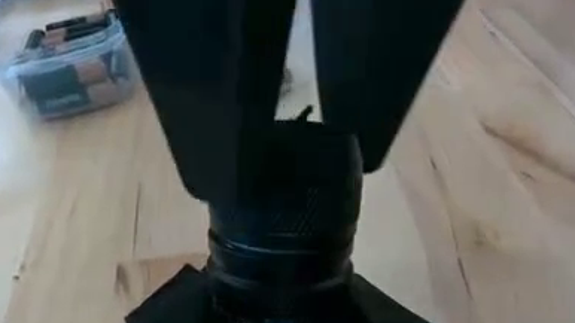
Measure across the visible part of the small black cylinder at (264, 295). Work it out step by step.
Real span ~ 2.4 cm
Edges: (212, 292), (345, 302)
Span in the image = sqrt((345 - 212)**2 + (302 - 292)**2) = 133 px
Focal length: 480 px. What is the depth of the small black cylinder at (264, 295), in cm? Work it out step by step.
Depth = focal length * real span / span in the image = 480 * 2.4 / 133 = 8.7 cm
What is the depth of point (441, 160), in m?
0.23
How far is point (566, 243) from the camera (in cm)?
19.2
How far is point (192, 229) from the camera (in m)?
0.22
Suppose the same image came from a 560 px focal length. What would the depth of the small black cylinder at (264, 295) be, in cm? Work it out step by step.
Depth = focal length * real span / span in the image = 560 * 2.4 / 133 = 10.1 cm
